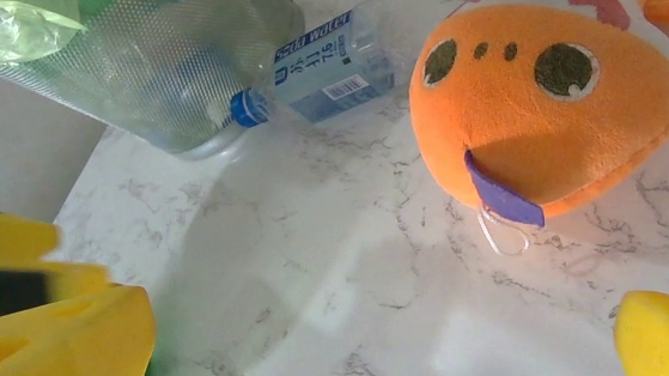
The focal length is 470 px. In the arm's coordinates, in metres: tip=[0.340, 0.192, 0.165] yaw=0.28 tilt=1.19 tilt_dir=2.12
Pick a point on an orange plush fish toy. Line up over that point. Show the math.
Orange plush fish toy: at (551, 85)
Spot straight below the gripper: below the image
Gap right in the image ~ 0.034 m
Gap up in the image ~ 0.093 m
Image right, in the arm's axes = (cos(yaw), sin(yaw)) = (cos(0.28), sin(0.28)) = (0.961, 0.276)
Image up, in the arm's axes = (-sin(yaw), cos(yaw)) = (-0.276, 0.961)
Move = gap right * image right + gap up * image up = 0.034 * (0.961, 0.276) + 0.093 * (-0.276, 0.961) = (0.007, 0.099) m
Goal = tip + move = (0.340, 0.192) + (0.007, 0.099) = (0.347, 0.291) m
Length of the move = sqrt(0.007**2 + 0.099**2) = 0.099 m
Lined up already (within 0.02 m)? 0.099 >= 0.02, so no
